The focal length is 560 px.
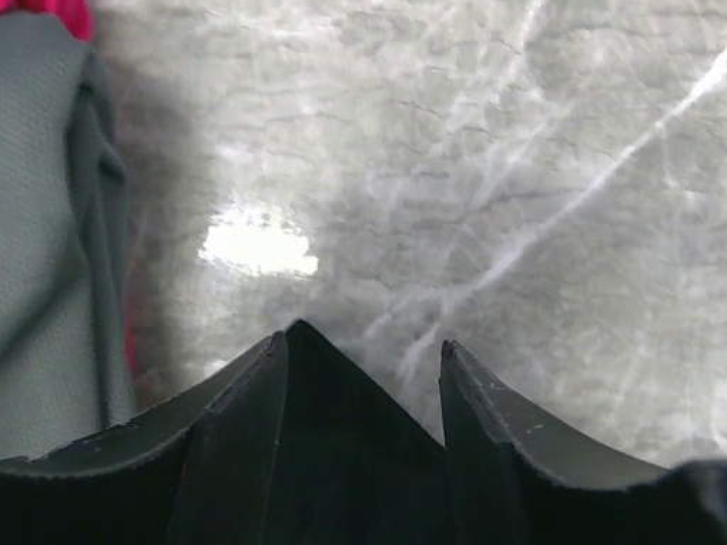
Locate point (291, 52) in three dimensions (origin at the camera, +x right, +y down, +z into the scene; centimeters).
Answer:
(-2.2, -6.9, 17.7)

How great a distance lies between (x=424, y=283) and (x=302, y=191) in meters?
0.049

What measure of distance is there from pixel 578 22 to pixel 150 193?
5.81 inches

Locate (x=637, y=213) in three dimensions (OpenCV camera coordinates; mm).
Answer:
(92, -20, 183)

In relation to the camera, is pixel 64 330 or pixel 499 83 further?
pixel 499 83

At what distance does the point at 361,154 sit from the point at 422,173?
0.067 ft

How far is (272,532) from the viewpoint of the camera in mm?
183

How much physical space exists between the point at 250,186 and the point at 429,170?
0.188ft

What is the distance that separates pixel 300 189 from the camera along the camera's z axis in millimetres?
179

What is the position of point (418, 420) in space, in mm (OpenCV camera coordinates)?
(18, 49, 184)

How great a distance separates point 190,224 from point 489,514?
0.135m

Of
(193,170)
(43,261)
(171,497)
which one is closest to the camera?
(171,497)

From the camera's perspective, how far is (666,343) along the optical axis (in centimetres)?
18.5

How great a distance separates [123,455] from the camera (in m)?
0.073

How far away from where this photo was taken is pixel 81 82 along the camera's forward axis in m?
0.123

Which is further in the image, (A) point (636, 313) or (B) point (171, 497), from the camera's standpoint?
(A) point (636, 313)

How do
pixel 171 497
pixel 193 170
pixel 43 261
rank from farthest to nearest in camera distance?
pixel 193 170 > pixel 43 261 > pixel 171 497

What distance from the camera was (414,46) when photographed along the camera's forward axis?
0.584ft

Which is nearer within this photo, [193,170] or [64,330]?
[64,330]

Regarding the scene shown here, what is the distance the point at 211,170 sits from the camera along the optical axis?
17.8 cm

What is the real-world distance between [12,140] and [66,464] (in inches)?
3.03

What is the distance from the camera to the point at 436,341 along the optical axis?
183 millimetres

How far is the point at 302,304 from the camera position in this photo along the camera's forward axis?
0.181 metres
